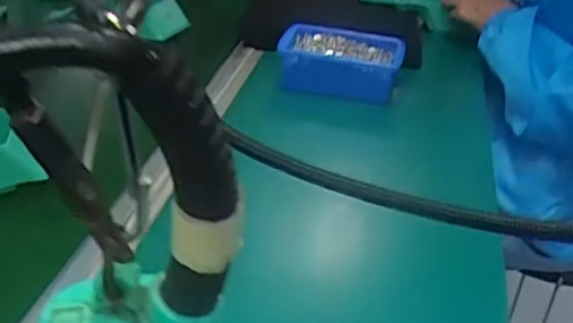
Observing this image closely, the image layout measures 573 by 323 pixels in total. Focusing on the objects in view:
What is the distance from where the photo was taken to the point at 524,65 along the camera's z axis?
0.932 metres

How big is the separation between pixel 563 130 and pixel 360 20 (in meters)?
0.374

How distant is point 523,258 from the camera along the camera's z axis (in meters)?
0.973

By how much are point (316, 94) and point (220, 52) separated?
28.8 centimetres

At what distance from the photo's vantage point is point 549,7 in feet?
3.067

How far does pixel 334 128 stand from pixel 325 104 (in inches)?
1.27

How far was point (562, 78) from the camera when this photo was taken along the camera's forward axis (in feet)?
2.868

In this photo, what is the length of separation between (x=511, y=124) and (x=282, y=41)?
1.124 feet

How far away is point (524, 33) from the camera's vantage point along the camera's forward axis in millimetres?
958

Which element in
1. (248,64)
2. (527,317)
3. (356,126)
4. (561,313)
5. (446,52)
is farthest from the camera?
(527,317)

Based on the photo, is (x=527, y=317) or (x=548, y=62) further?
(x=527, y=317)

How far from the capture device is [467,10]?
1.053m

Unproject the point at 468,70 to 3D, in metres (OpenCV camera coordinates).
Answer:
(0.254, -0.127, 0.972)

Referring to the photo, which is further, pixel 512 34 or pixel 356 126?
pixel 512 34

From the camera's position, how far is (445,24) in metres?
1.066

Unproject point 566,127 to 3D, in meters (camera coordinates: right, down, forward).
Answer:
(0.359, -0.044, 0.881)

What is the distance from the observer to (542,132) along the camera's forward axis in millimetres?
912

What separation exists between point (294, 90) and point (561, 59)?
34.9 centimetres

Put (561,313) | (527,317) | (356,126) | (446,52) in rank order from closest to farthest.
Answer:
(356,126), (446,52), (561,313), (527,317)

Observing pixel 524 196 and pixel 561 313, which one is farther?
pixel 561 313

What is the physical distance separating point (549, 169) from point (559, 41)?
170 mm

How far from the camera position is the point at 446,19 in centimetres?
106.9

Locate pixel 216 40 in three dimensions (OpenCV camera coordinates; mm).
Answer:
(-101, -176, 1034)
